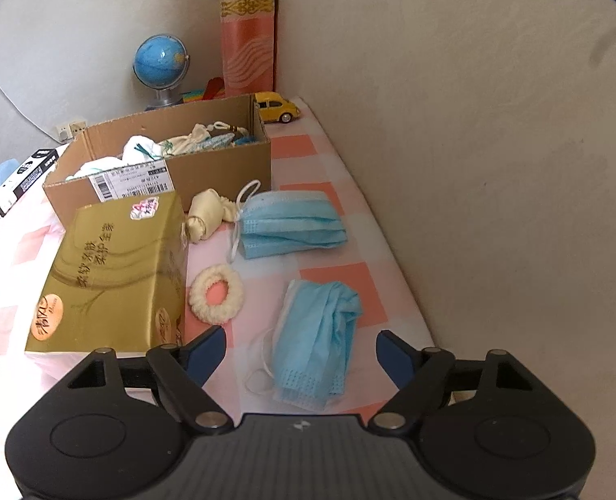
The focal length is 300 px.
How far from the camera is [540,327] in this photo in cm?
11.4

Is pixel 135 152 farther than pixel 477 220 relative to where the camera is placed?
Yes

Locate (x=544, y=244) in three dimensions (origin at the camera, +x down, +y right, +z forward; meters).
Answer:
(-0.004, 0.113, 0.112)

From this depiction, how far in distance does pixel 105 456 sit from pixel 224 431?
0.085 feet

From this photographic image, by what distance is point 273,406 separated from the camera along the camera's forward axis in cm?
16.7

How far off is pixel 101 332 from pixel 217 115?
11.82 inches

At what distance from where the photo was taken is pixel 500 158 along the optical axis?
0.133 metres

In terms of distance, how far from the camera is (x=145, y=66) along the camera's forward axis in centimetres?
80.8

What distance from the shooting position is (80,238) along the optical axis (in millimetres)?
172

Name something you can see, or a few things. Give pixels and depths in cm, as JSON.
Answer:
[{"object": "cream scrunchie", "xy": [217, 295], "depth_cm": 21.9}, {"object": "cream pouch", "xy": [209, 218], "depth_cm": 25.0}, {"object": "wall", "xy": [494, 167], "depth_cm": 13.9}, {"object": "yellow toy car", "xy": [278, 106], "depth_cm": 41.7}, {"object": "gold tissue pack", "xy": [114, 272], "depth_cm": 15.5}, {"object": "cardboard box", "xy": [215, 175], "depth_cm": 26.0}]

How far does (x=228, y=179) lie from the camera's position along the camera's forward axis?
266 millimetres

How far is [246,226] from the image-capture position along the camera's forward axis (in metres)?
0.223

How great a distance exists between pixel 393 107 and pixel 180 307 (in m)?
0.233

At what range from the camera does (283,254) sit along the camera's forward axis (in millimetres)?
252

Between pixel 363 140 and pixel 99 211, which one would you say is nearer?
pixel 99 211

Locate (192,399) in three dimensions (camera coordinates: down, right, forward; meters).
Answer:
(0.035, -0.027, 0.060)

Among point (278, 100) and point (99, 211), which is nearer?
point (99, 211)

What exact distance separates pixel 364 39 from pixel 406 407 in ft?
1.050
